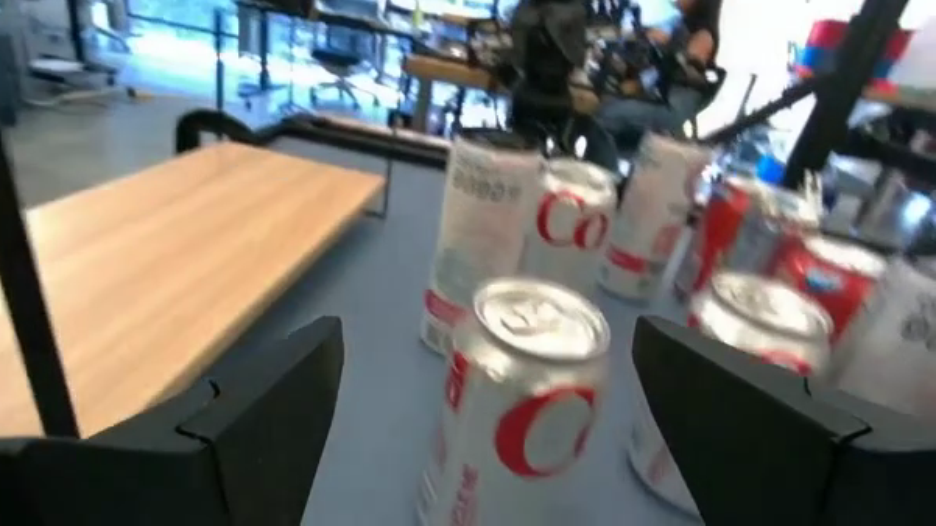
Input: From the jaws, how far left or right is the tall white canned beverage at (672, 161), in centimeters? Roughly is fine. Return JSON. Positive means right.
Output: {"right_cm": 19}
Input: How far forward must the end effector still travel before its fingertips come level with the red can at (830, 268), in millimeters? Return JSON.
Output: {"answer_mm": 197}
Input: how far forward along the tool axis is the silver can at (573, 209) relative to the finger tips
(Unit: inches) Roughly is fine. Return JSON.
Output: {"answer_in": 11}
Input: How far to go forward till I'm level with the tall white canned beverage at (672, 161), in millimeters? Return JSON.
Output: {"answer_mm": 335}
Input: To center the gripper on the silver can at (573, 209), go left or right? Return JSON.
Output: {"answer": "right"}
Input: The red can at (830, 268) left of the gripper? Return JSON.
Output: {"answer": false}
